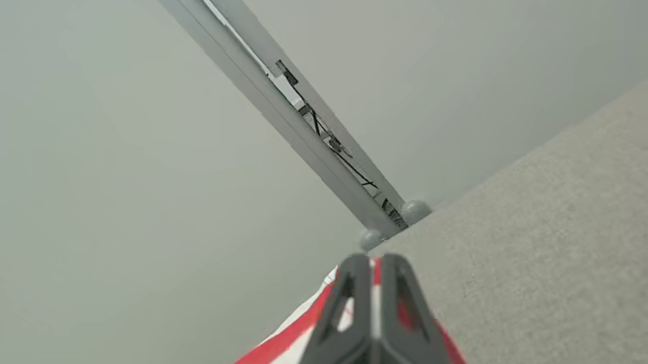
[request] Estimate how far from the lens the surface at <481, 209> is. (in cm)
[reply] ~32.8 centimeters.
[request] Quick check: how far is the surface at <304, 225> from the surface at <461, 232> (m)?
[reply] ~0.406 meters.
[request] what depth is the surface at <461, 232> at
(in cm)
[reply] ~32.0 centimeters.
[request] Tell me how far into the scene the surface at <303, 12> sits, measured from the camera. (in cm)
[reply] ~60.5 centimeters.
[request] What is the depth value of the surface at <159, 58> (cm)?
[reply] ~64.0 centimeters.
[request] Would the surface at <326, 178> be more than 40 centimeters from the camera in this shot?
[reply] Yes.
